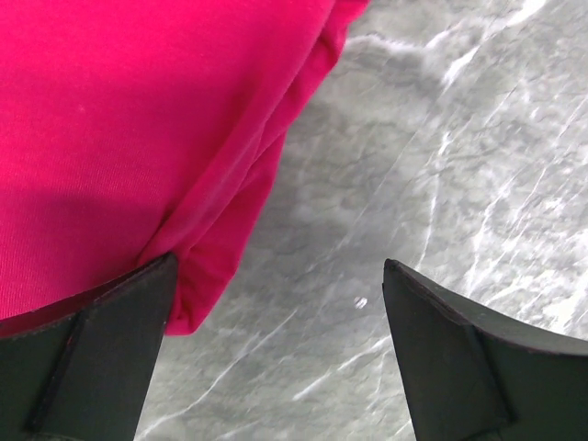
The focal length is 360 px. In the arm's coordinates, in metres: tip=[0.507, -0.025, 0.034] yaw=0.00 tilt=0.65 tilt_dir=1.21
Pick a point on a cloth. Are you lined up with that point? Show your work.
Cloth: at (148, 112)
Going straight down, the gripper lands at: (270, 251)
Gap right in the image ≈ -0.047 m
Gap up in the image ≈ 0.061 m
Image right, in the arm's axes = (cos(yaw), sin(yaw)) = (cos(0.00), sin(0.00)) = (1.000, 0.000)
Image up, in the arm's axes = (-sin(yaw), cos(yaw)) = (0.000, 1.000)
Move = gap right · image right + gap up · image up = -0.047 · (1.000, 0.000) + 0.061 · (0.000, 1.000) = (-0.047, 0.061) m
Goal = tip + move = (0.507, -0.025) + (-0.047, 0.061) = (0.460, 0.036) m
Length of the move = √((-0.047)² + 0.061²) = 0.077 m
Lined up (within 0.02 m)? 0.077 ≥ 0.02, so no
